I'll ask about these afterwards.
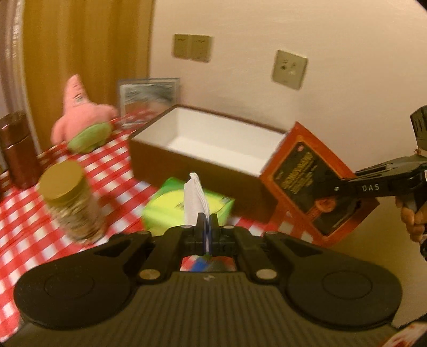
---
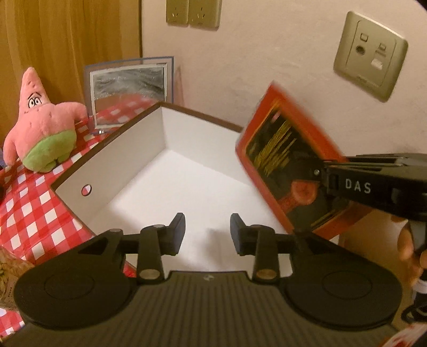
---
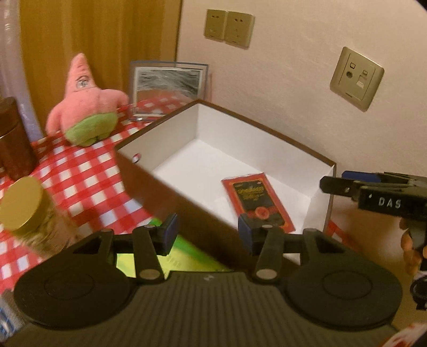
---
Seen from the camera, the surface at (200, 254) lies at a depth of 0.232 m.
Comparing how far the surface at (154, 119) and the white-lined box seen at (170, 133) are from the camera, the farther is the surface at (154, 119).
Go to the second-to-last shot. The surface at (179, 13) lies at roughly 0.329 m from the camera.
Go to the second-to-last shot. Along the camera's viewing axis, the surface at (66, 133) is 0.354 m out.
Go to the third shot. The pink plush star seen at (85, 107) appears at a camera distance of 0.394 m.
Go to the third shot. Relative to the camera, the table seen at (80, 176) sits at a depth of 0.389 m.
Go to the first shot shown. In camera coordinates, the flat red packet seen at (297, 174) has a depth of 0.254 m.
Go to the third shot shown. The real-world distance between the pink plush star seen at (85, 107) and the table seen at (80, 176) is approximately 0.165 m.
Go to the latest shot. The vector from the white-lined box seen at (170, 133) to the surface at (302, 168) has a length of 0.294 m.
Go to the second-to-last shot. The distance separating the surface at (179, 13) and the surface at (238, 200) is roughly 0.408 m.
